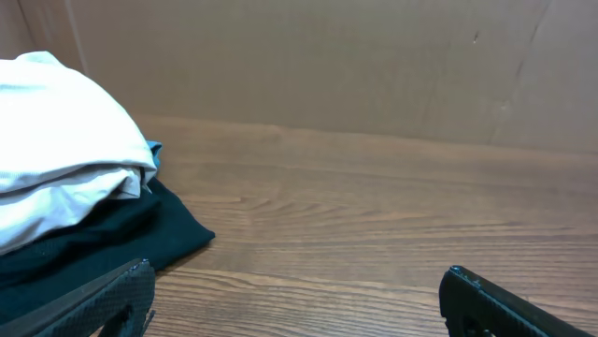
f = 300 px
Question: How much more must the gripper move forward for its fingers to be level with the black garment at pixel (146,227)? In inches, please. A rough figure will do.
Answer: 7

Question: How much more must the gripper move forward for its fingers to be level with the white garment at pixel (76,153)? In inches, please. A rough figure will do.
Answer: 6

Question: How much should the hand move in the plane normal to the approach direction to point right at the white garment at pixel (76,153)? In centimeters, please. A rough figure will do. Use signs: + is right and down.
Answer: (-18, 2)

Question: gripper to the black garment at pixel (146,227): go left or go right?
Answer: left

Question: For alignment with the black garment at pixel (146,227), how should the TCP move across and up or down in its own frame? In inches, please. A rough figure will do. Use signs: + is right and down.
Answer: (-6, 4)

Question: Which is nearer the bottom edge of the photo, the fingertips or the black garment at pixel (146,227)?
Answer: the fingertips

